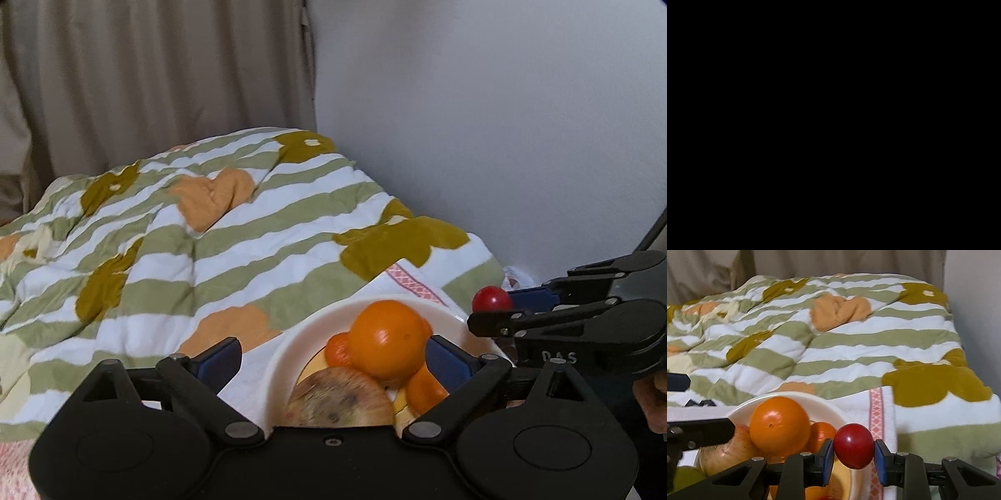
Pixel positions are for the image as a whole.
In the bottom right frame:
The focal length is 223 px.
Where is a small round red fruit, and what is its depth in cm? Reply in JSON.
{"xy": [854, 446], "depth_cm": 13.1}
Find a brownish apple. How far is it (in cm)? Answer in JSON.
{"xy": [730, 452], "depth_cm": 17.6}
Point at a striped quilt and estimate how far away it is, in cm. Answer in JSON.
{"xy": [819, 343], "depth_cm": 69.4}
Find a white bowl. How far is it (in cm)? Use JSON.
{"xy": [742, 406], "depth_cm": 25.1}
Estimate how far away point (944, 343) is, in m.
0.594
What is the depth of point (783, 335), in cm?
64.8
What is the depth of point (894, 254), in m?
1.085
